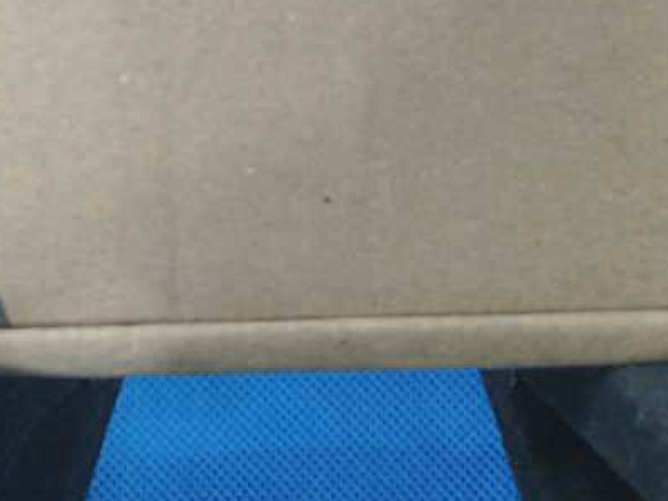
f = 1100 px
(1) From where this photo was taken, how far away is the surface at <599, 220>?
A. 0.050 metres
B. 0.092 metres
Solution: B
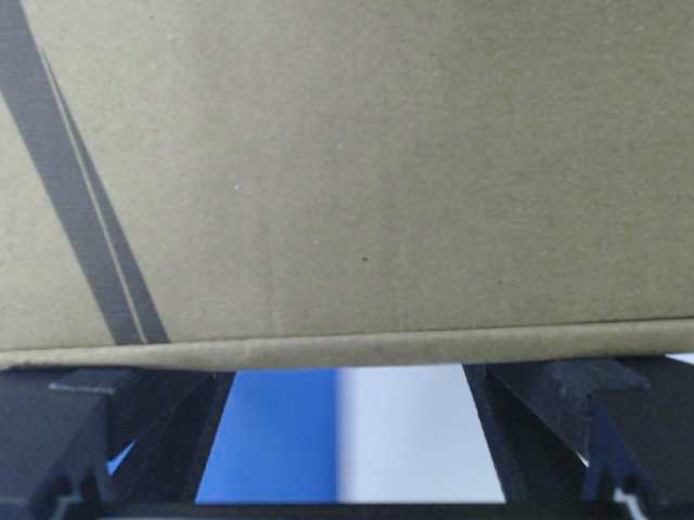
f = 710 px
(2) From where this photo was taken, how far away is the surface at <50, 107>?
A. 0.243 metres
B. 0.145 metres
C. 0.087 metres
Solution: C
